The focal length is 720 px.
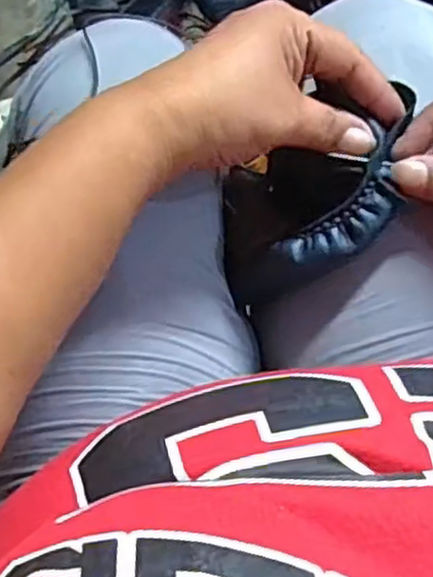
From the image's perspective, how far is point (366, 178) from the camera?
0.352 m

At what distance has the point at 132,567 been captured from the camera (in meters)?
0.170

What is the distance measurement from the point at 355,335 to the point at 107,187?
16.0 centimetres

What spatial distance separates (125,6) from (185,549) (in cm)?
74.9

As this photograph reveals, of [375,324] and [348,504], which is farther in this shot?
[375,324]

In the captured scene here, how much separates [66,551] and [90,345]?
16.6 cm

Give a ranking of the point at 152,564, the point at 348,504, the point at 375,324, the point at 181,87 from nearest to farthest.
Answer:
the point at 152,564 → the point at 348,504 → the point at 181,87 → the point at 375,324

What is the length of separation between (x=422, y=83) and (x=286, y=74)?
10.4 centimetres

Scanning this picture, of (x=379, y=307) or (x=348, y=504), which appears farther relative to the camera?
(x=379, y=307)

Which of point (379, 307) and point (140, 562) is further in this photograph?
point (379, 307)

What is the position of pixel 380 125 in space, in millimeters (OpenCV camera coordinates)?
(77, -78, 349)

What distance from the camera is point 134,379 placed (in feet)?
1.153

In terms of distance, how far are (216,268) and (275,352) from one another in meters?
0.068

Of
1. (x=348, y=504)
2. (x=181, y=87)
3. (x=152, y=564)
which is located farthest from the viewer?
(x=181, y=87)

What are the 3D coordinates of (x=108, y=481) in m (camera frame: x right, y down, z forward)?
(-0.039, 0.070, 0.259)

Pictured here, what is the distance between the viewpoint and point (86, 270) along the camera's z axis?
0.961ft

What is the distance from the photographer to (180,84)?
0.298 metres

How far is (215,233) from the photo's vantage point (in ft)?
1.305

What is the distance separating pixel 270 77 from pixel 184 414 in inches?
5.73

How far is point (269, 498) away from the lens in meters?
0.196

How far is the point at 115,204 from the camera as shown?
0.947 feet

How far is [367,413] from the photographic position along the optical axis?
25.9 centimetres

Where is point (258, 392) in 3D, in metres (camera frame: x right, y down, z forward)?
(0.016, 0.039, 0.275)
